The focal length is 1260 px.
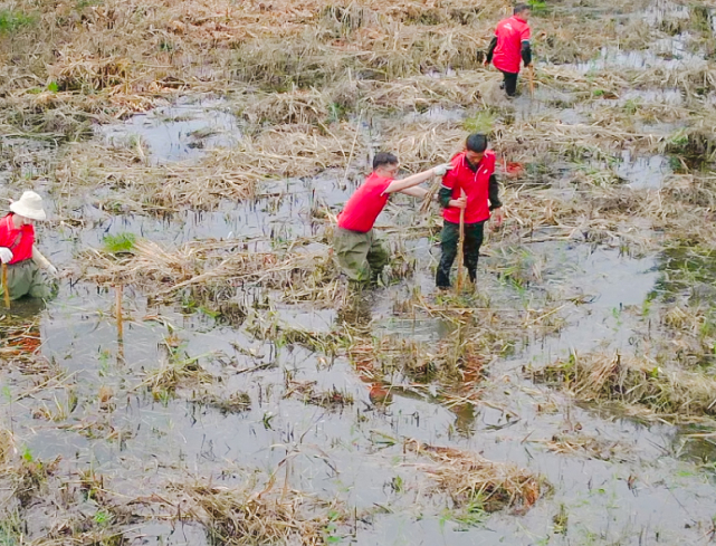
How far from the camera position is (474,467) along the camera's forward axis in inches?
332

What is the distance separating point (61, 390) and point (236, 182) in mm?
4611

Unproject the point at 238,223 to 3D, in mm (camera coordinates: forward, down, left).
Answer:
(12825, -502, 1206)

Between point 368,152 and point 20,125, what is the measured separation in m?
4.52

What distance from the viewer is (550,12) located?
69.5 ft

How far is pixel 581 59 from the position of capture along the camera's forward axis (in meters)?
18.5

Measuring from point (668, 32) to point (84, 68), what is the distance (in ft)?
30.1

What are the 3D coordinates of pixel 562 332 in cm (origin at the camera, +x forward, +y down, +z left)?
(1046, 48, -169)

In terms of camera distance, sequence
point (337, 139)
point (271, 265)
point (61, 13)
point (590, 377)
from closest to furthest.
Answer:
point (590, 377), point (271, 265), point (337, 139), point (61, 13)

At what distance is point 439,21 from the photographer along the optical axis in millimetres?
20065

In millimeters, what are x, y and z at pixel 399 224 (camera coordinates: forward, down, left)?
(12695, -485, -416)

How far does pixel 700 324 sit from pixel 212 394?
13.1 feet

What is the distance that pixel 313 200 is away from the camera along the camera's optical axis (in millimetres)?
13350

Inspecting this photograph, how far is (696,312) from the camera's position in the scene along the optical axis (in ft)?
34.8

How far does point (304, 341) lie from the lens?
34.0ft

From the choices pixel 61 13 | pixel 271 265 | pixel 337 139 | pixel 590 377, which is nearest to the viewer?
pixel 590 377

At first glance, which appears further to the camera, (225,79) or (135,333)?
(225,79)

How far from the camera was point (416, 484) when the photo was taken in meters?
8.40

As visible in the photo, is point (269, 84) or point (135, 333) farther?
point (269, 84)

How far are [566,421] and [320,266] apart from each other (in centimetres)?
319

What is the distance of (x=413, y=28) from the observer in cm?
1926

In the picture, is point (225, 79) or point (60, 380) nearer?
point (60, 380)

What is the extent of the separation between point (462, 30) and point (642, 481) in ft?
39.1
